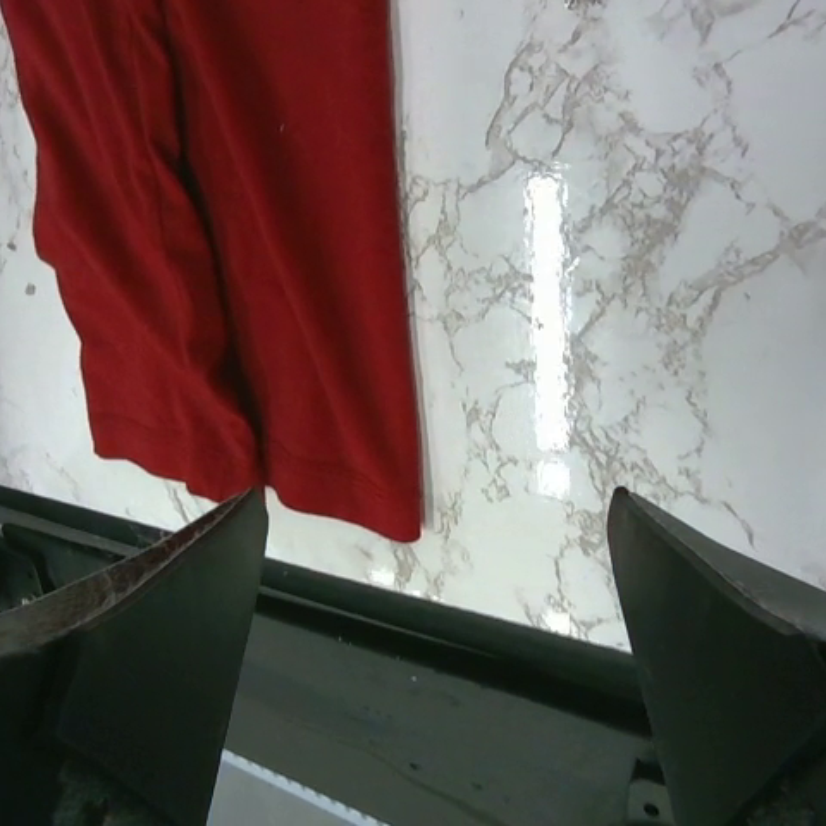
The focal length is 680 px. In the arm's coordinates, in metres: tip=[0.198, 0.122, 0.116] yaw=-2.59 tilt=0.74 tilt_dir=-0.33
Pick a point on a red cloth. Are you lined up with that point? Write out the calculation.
Red cloth: at (219, 236)
Where the gripper would land if it went straight down: (588, 390)
Gap right in the image ≈ -0.162 m
Gap up in the image ≈ 0.049 m
Image right, in the arm's axes = (cos(yaw), sin(yaw)) = (cos(-2.59), sin(-2.59)) = (-0.852, -0.524)
Image up, in the arm's axes = (-sin(yaw), cos(yaw)) = (0.524, -0.852)
Move = gap right × image right + gap up × image up = -0.162 × (-0.852, -0.524) + 0.049 × (0.524, -0.852) = (0.164, 0.043) m
New position = tip + move = (0.198, 0.122) + (0.164, 0.043) = (0.362, 0.165) m
Distance to move = √(0.164² + 0.043²) = 0.170 m
Lined up (within 0.02 m)? 0.170 ≥ 0.02, so no
